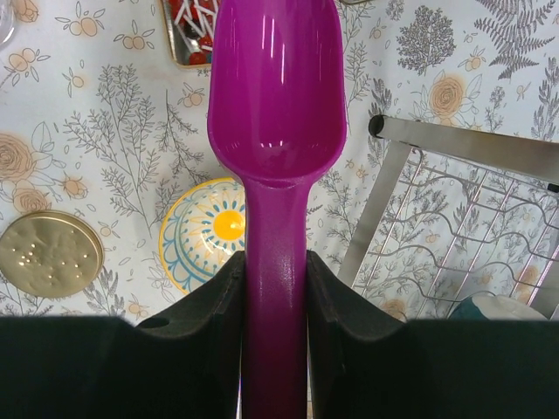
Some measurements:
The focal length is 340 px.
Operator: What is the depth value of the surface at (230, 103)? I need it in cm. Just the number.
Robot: 14.7
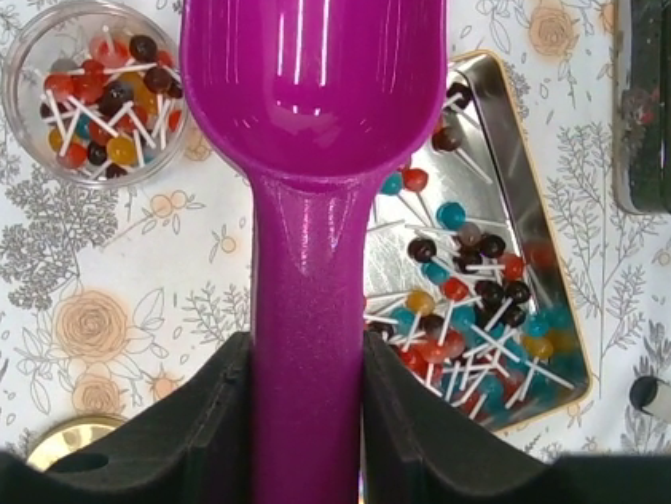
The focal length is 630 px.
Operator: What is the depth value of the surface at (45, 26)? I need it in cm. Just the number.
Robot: 29.5
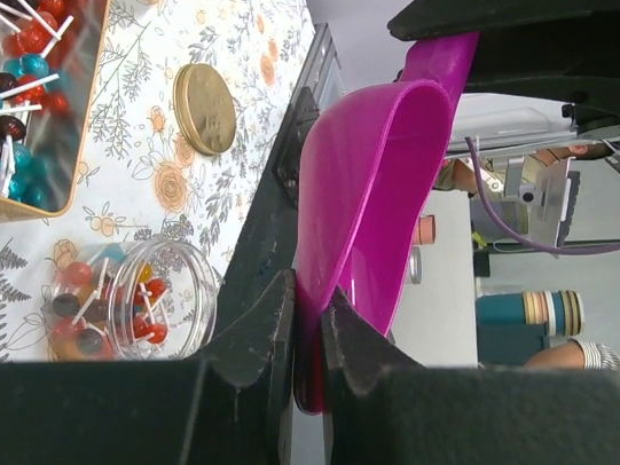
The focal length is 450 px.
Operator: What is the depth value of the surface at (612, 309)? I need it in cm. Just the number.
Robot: 270.1
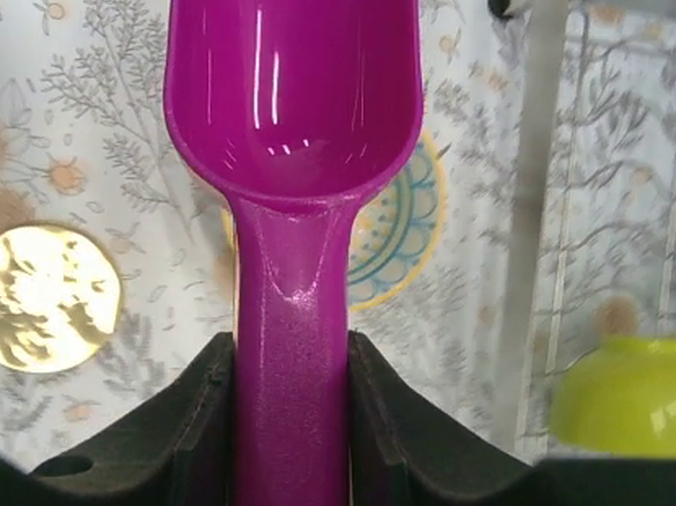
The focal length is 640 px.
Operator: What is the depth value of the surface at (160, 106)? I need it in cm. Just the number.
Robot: 36.0
